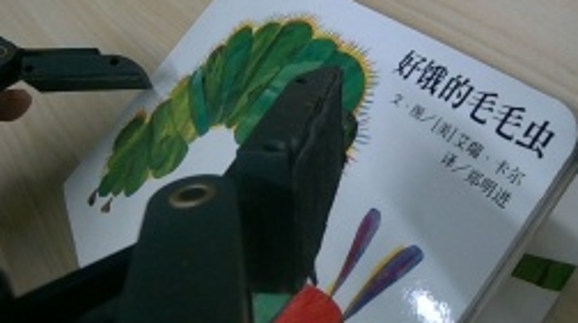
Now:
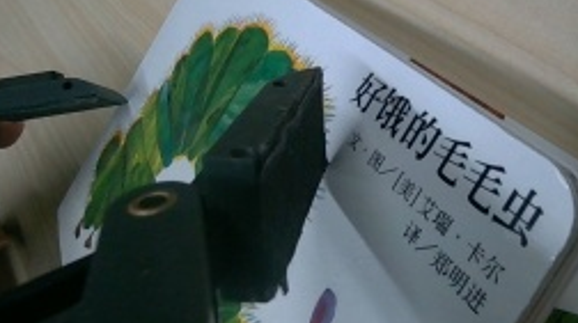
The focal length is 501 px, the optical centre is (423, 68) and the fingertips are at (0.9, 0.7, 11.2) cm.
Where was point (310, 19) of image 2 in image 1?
[354, 14]
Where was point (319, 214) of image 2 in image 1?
[364, 161]
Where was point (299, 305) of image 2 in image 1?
[345, 224]
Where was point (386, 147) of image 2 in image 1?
[426, 102]
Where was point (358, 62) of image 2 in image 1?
[401, 44]
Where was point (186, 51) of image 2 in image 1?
[223, 43]
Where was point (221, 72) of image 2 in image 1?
[262, 57]
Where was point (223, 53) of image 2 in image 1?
[264, 43]
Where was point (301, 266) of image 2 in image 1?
[345, 204]
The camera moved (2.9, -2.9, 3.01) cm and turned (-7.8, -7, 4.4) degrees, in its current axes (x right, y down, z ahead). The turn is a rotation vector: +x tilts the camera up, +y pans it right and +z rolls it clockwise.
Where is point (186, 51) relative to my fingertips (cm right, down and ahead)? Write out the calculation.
Same point in image 1: (223, 43)
Lens distortion: small
With the camera's turn undone = (223, 43) rotated by (7.8, 7, -4.4) degrees = (285, -11)
Shift in x = 285 - 186 = 99 px
Pixels from centre = 285 - 423 = -138 px
Depth = (focal length * move right - pixels from centre * move ahead) / shift = (501 * 2.9 - (-138) * 3.01) / 99 = (1452.9 - (-415.38)) / 99 = 1868.28 / 99 = 18.9 cm
Right of the camera = (x - centre x) * depth / focal length = (186 - 423) * 18.9 / 501 = -8.9 cm
Down from the camera = (y - centre y) * depth / focal length = (51 - 68) * 18.9 / 501 = -0.6 cm
Offset = (right, down, depth) - fingertips = (-8.9, -0.6, 18.9) - (0.9, 0.7, 11.2) = (-9.8, -1.3, 7.7) cm
If I closed now, would that point be between the fingertips? no
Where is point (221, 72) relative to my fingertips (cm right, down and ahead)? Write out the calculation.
Same point in image 1: (262, 57)
Lens distortion: small
With the camera's turn undone = (262, 57) rotated by (7.8, 7, -4.4) degrees = (323, -1)
Shift in x = 323 - 221 = 102 px
Pixels from centre = 323 - 423 = -100 px
Depth = (focal length * move right - pixels from centre * move ahead) / shift = (501 * 2.9 - (-100) * 3.01) / 102 = (1452.9 - (-301)) / 102 = 1753.9 / 102 = 17.2 cm
Right of the camera = (x - centre x) * depth / focal length = (221 - 423) * 17.2 / 501 = -6.9 cm
Down from the camera = (y - centre y) * depth / focal length = (72 - 68) * 17.2 / 501 = 0.1 cm
Offset = (right, down, depth) - fingertips = (-6.9, 0.1, 17.2) - (0.9, 0.7, 11.2) = (-7.8, -0.6, 6.0) cm
If I closed now, would that point be between the fingertips? no
